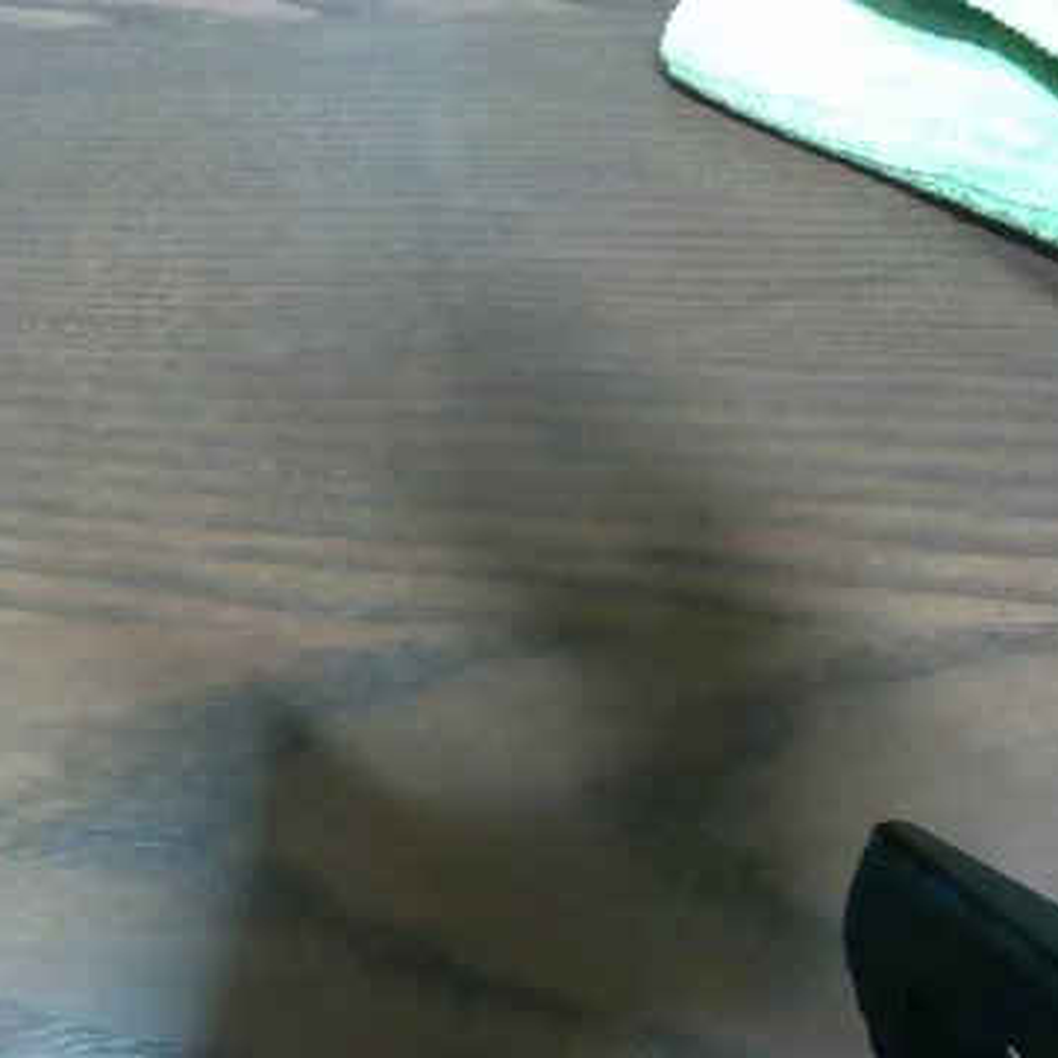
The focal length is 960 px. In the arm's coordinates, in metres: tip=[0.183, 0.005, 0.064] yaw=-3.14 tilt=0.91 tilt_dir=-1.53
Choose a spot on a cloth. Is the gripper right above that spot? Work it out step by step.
Cloth: pixel (1044, 136)
Spot straight below the gripper: (414, 923)
Gap right in the picture ~ 0.150 m
Gap up in the picture ~ 0.175 m
Picture right, in the arm's axes = (cos(yaw), sin(yaw)) = (cos(-3.14), sin(-3.14)) = (-1.000, -0.002)
Picture up, in the arm's axes = (-sin(yaw), cos(yaw)) = (0.002, -1.000)
Move = gap right * picture right + gap up * picture up = 0.150 * (-1.000, -0.002) + 0.175 * (0.002, -1.000) = (-0.150, -0.175) m
New position = tip + move = (0.183, 0.005) + (-0.150, -0.175) = (0.033, -0.170) m
Length of the move = sqrt((-0.150)**2 + (-0.175)**2) = 0.230 m
Lined up (within 0.02 m)? 0.230 >= 0.02, so no
